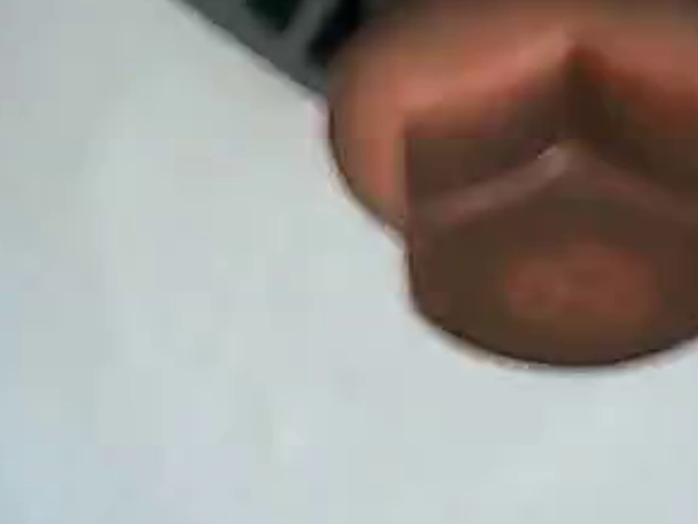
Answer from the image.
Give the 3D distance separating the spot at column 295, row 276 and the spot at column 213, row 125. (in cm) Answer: I'd say 4.1 centimetres.
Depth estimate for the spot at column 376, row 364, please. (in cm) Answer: Its depth is about 26.2 centimetres.
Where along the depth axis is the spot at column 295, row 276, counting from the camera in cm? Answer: It's 26.3 centimetres away.
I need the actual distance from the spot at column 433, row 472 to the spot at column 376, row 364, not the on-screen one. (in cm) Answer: approx 3.0 centimetres
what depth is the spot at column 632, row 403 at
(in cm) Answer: 25.7 centimetres or so.
